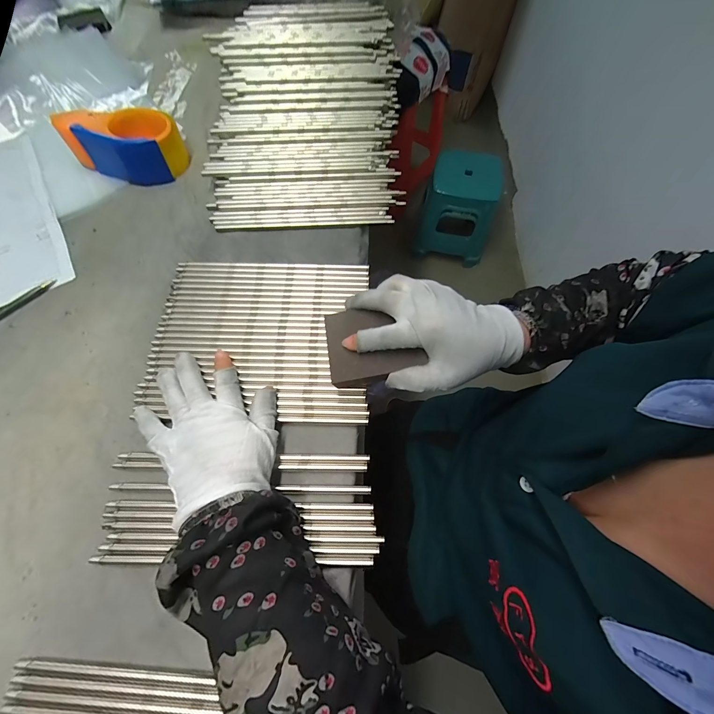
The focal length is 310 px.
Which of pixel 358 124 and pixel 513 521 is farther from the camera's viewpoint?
pixel 358 124

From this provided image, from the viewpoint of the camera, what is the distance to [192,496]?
22.7 cm

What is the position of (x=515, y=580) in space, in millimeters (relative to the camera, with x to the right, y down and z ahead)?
(99, 140, 196)

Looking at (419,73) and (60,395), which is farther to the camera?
(419,73)

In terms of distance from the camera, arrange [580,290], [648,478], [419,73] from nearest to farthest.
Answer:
1. [648,478]
2. [580,290]
3. [419,73]

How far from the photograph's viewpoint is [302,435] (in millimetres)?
296

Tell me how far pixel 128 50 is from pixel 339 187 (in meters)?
0.531

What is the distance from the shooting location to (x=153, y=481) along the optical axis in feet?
0.910

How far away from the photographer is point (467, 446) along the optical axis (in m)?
0.353

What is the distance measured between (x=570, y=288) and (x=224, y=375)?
1.116 ft

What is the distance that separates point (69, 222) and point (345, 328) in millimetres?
409

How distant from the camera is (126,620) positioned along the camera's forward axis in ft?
0.783

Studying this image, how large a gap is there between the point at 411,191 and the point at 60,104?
0.940 metres

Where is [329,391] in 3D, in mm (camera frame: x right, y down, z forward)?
(-27, 34, 305)

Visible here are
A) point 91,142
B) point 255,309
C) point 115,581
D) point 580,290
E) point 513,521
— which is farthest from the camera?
point 91,142

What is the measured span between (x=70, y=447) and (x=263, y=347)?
0.197 meters

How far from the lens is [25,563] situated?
25.5 cm

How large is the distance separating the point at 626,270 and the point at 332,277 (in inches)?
11.55

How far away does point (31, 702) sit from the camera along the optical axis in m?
0.220

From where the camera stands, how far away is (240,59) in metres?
0.467

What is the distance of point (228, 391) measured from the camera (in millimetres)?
289

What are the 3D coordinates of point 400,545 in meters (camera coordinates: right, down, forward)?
(0.059, 0.256, 0.424)

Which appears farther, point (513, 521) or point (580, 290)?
point (580, 290)
